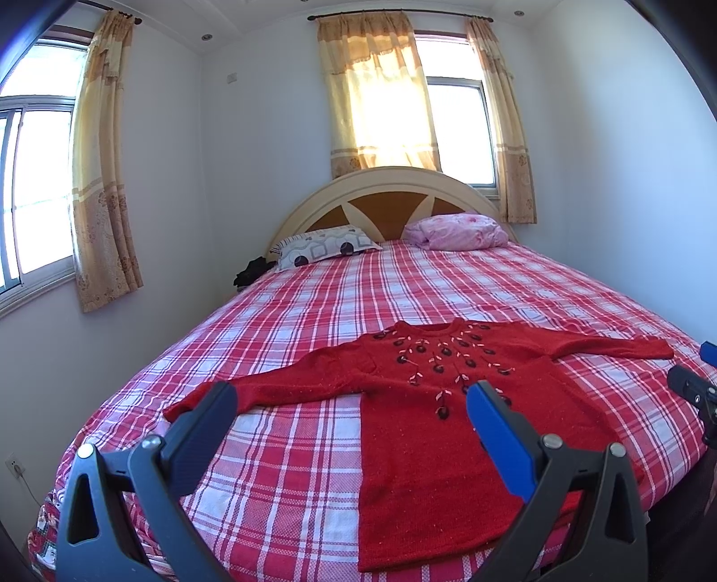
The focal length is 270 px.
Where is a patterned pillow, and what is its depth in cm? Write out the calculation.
Location: (342, 241)
Endpoints: (279, 254), (367, 236)
Size in pixels = √((367 − 279)² + (254 − 236)²) = 90 px
Actual size ≈ 52.7 cm
Depth = focal length × actual size / size in pixels = 270 × 52.7 / 90 = 158.1 cm
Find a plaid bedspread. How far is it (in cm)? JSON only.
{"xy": [274, 504], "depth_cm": 25.4}
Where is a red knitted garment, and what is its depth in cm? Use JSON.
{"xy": [434, 498], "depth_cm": 23.7}
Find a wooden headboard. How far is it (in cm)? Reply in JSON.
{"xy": [379, 201], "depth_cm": 184.7}
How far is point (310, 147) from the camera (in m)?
1.800
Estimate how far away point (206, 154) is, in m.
1.834
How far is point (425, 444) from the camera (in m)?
0.317
